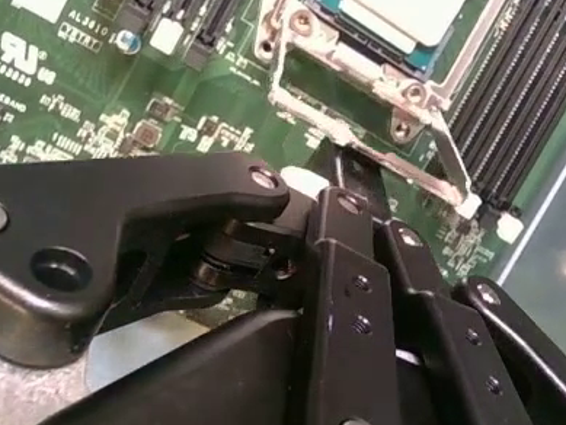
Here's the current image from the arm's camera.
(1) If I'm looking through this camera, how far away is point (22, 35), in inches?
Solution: 7.0
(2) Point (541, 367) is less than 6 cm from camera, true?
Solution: no
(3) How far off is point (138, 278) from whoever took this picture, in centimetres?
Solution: 9.6
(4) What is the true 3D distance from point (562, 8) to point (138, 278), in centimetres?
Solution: 18.8
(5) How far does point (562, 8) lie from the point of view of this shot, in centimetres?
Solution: 20.3
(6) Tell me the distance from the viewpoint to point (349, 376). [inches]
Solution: 2.9
